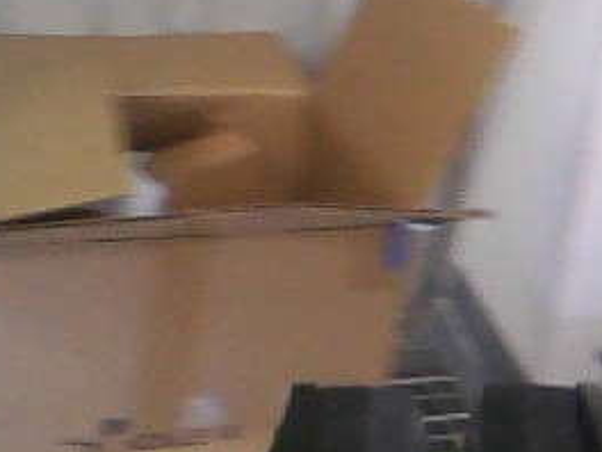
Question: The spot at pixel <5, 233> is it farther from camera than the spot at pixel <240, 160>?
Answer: No

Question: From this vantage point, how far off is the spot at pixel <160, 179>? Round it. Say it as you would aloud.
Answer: One hundred forty centimetres

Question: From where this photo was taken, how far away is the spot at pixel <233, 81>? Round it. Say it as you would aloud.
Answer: One hundred fifty-two centimetres

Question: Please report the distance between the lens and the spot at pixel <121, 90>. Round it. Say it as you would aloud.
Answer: One hundred forty-six centimetres

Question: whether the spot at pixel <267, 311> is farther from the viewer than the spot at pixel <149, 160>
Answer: No

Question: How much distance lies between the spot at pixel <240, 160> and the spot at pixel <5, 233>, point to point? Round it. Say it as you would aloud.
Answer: Forty-six centimetres

